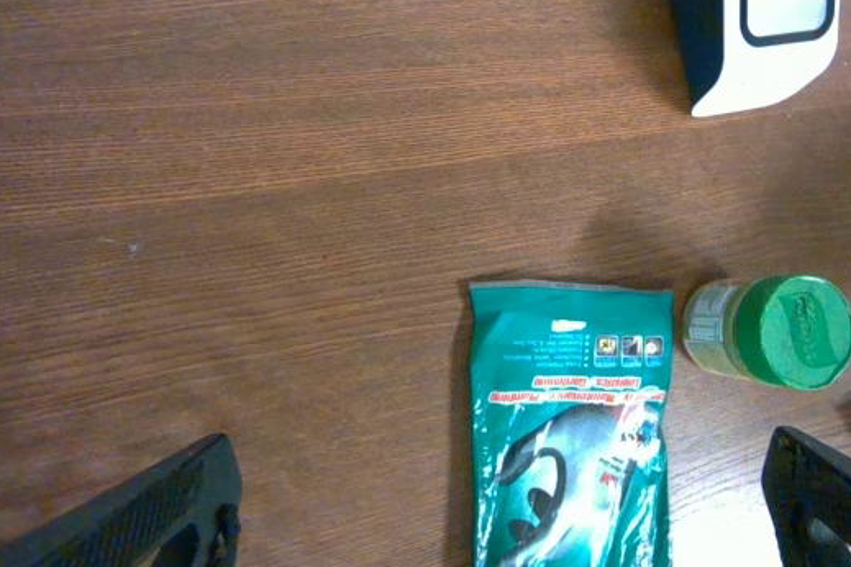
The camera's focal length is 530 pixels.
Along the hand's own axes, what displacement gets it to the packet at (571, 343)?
4.2 centimeters right, 11.8 centimeters down, 21.5 centimeters forward
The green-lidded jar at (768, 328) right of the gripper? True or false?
true
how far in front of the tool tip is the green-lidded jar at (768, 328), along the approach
around 18.5 centimeters
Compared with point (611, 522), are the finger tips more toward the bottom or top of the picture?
top
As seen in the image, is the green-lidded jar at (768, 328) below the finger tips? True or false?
false
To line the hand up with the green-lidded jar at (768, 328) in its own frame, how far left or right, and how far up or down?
14.9 centimeters right, 8.8 centimeters down
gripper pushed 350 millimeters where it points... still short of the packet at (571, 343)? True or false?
false
